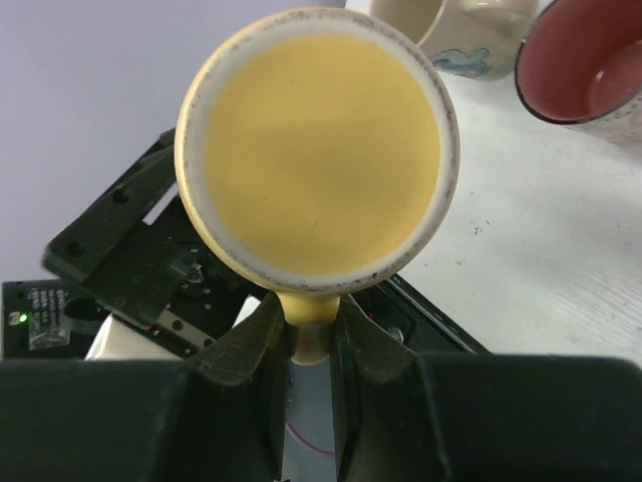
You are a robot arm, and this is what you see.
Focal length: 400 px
To pick up the yellow mug @ (317, 145), how wide is it across (cm)? Number only. 6.2
I want to know how far the pink mug @ (578, 70) is from the camera. Answer in cm. Number only. 30.9
